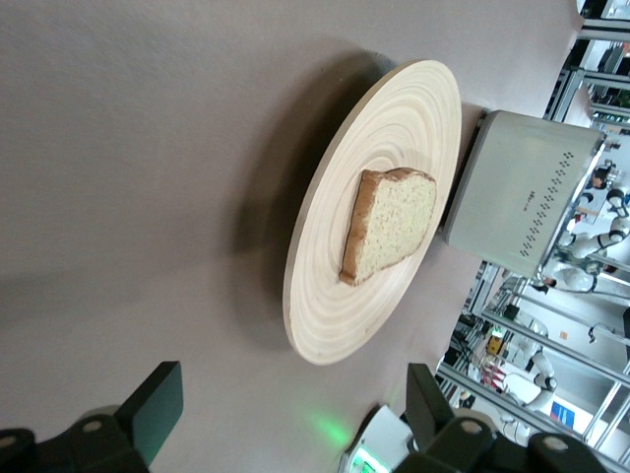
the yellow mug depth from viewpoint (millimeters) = No yellow mug in view
